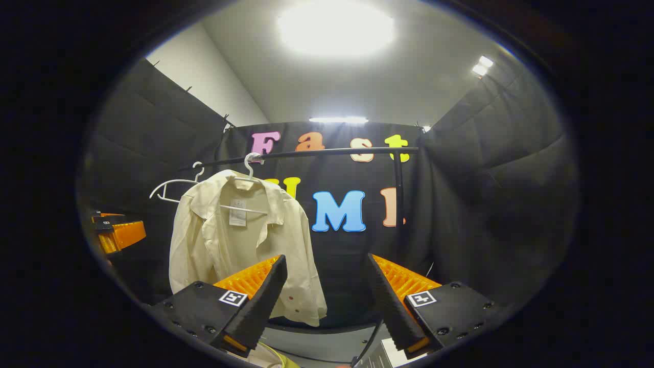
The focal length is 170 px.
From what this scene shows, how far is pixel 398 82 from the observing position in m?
1.80

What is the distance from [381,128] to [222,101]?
6.980 feet

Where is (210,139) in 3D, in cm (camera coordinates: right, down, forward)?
(-104.7, -48.4, 112.1)

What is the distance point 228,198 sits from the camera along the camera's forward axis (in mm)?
402

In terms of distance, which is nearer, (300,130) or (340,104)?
(300,130)

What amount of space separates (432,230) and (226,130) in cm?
195.6

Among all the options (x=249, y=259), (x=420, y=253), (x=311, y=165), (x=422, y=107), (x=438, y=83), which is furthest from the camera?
(x=422, y=107)

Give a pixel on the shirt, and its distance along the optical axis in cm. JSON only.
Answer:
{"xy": [240, 240], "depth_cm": 41.0}

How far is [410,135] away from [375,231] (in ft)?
3.00

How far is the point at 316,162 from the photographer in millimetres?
1160

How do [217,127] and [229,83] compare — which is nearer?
[217,127]

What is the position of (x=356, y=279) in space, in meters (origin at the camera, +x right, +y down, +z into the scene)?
(0.183, 0.678, 0.913)

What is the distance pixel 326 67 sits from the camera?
5.526 feet

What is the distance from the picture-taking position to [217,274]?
11.10 inches

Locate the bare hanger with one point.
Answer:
(173, 186)

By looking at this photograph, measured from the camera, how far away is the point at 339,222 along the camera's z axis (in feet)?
3.35

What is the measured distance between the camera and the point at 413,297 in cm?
6.3

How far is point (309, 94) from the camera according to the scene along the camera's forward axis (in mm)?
2254

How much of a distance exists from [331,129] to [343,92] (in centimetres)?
149.3
